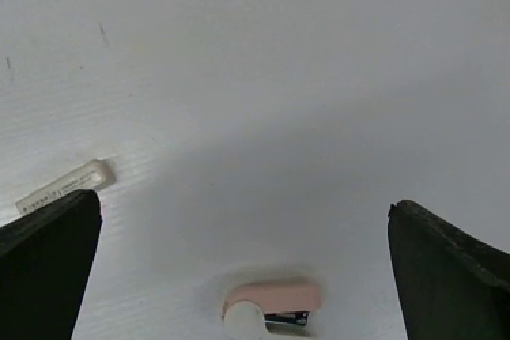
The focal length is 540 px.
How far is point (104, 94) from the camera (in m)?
0.355
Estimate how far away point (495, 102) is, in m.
0.404
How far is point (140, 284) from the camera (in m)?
0.350
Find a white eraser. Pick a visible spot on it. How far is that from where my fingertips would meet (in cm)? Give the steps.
Where the fingertips would meet: at (240, 206), depth: about 14.9 cm
White eraser: at (91, 176), depth: about 32.3 cm
Ahead = object depth - fingertip depth = 32.3 - 14.9 = 17.4 cm
Right of the fingertips: about -9.7 cm
Down from the fingertips: about 0.1 cm
Distance = sqrt(ahead^2 + right^2 + down^2) = sqrt(17.4^2 + (-9.7)^2 + 0.1^2) = 19.9 cm
